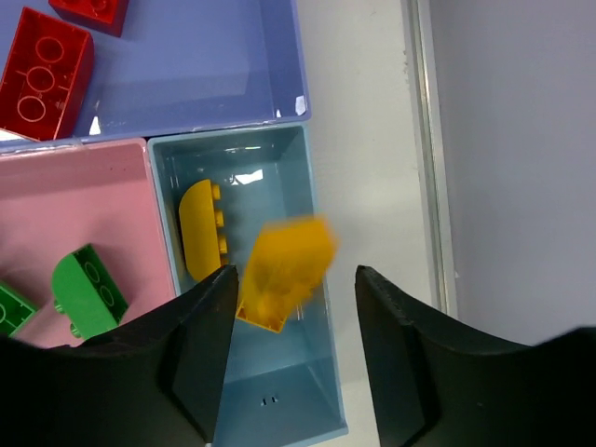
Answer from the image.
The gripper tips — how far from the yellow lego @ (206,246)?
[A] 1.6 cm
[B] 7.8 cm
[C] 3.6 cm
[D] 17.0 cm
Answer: B
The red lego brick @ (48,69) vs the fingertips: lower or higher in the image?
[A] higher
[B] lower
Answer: A
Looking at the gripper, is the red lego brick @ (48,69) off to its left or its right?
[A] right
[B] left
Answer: B
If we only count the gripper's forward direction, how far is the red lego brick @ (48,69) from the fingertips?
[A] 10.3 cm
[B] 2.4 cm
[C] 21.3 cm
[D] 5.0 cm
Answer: A
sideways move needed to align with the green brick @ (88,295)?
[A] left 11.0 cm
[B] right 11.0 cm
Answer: A
